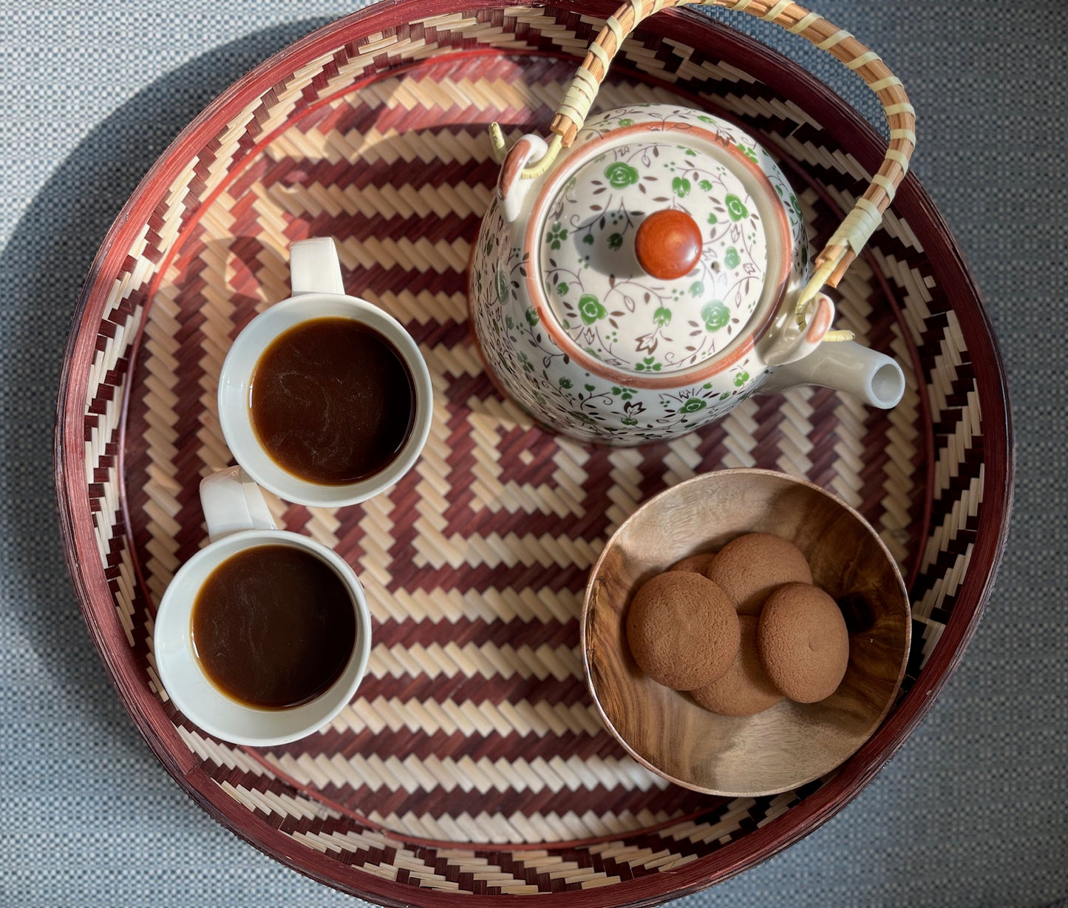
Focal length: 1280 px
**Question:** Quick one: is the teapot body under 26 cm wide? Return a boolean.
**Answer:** true

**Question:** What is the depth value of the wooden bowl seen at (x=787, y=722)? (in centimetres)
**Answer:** 52.9 cm

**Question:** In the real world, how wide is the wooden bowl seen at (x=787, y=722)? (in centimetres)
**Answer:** 13.4 cm

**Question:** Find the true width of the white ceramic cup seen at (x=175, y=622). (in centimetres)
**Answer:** 8.5 cm

